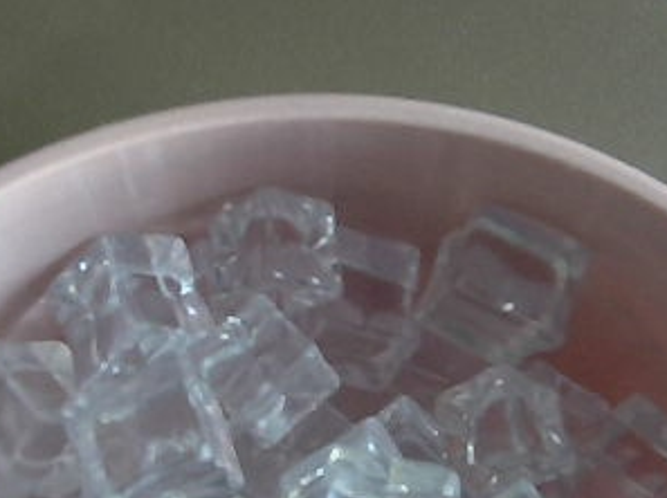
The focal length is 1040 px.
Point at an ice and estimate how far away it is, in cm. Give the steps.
Pixel: (497, 297)
Endpoints: (436, 262), (566, 311)
Apparent span = √((566 − 436)² + (311 − 262)²) = 139 px
Actual span ≈ 2.5 cm
Depth = focal length × actual span ÷ apparent span = 1040 × 2.5 ÷ 139 = 18.7 cm
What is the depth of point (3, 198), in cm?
14.6
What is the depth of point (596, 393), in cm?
20.4
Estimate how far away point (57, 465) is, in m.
0.192
